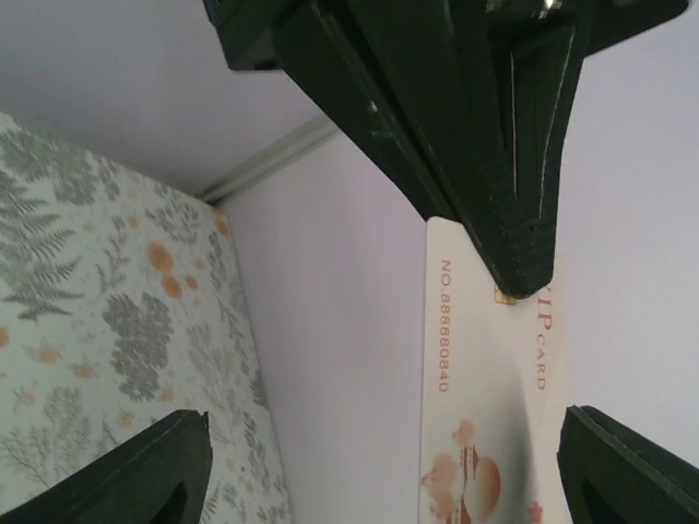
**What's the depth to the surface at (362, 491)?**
57.6 cm

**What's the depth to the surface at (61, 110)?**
56.7 cm

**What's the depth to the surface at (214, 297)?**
66.3 cm

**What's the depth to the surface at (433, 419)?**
9.1 cm

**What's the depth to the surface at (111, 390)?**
46.9 cm

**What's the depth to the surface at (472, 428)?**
9.6 cm

